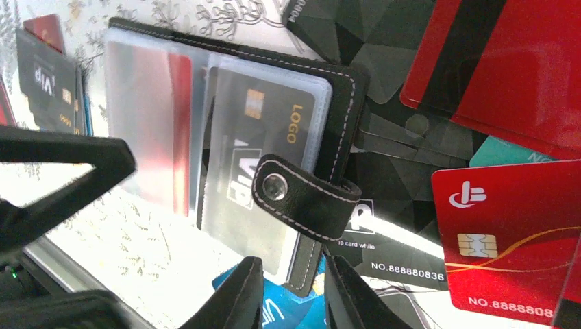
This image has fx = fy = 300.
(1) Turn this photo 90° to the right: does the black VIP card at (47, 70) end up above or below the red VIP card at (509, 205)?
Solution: Above.
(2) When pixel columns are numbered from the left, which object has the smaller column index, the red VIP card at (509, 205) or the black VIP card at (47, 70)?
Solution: The black VIP card.
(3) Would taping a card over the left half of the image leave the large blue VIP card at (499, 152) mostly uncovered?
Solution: Yes.
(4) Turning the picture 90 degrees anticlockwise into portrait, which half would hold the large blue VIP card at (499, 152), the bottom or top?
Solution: Top.
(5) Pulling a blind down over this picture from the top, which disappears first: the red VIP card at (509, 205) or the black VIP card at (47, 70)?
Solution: The black VIP card.
